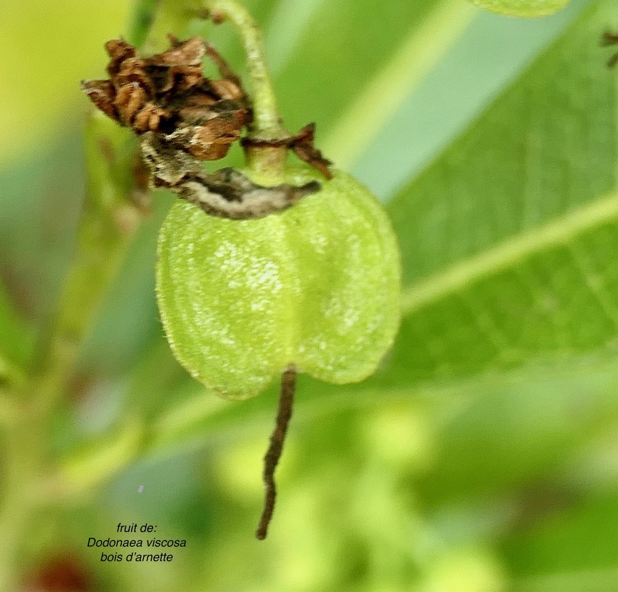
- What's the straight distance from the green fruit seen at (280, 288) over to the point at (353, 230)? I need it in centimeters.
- Roughly 0.5 centimeters in a straight line.
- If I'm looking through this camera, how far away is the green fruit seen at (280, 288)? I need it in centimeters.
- About 6.9 centimeters.
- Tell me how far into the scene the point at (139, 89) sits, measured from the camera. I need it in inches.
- Roughly 2.6 inches from the viewpoint.
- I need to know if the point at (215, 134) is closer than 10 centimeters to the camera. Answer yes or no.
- yes
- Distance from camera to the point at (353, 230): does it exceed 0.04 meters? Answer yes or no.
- yes
